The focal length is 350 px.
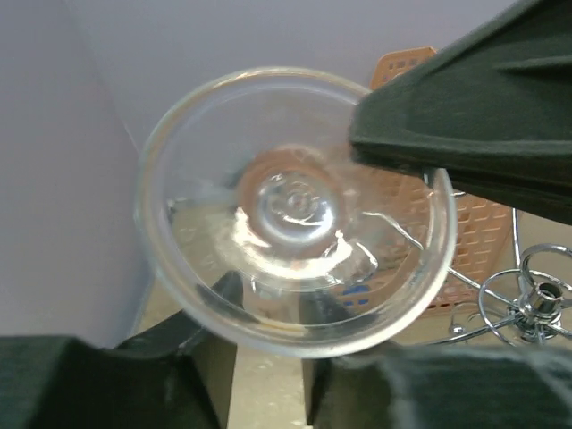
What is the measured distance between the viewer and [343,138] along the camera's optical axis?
0.085 m

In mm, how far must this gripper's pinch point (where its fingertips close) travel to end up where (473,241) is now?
338

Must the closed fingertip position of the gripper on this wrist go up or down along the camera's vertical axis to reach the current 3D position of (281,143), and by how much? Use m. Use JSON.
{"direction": "up", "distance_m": 0.043}

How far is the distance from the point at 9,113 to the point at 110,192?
20.6 cm

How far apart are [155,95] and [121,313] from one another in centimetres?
39.3

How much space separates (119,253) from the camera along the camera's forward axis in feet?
2.028

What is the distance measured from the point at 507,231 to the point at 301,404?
0.336 meters

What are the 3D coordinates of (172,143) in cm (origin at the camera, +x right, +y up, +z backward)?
(-2.7, 1.7, -7.8)

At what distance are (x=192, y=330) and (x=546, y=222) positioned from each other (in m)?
0.709

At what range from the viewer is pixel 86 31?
1.831 ft

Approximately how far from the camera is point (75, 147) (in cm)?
53.4

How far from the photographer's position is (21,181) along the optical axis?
0.436m

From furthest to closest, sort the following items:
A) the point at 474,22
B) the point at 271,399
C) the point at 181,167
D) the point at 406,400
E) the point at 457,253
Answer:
the point at 474,22, the point at 271,399, the point at 457,253, the point at 181,167, the point at 406,400

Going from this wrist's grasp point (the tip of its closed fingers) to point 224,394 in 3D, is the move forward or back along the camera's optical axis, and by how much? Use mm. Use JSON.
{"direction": "back", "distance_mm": 51}

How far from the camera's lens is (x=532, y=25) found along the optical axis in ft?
0.244

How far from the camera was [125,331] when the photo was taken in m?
0.581

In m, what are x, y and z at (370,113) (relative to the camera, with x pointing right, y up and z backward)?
(0.018, 0.023, -0.077)

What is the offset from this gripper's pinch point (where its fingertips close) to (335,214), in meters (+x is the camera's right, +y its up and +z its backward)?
(0.019, 0.026, 0.061)

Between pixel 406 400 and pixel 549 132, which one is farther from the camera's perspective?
pixel 549 132

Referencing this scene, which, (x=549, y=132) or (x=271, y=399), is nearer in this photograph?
(x=549, y=132)

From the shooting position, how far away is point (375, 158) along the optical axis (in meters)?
0.080

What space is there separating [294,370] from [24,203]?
42.1 cm

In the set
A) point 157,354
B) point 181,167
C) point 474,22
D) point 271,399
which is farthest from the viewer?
point 474,22

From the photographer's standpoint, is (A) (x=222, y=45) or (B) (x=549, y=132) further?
(A) (x=222, y=45)

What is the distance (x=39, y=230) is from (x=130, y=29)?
34.4cm

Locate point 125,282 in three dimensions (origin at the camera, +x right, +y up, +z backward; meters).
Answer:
(-0.300, -0.118, -0.628)

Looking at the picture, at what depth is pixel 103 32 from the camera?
55.9 cm
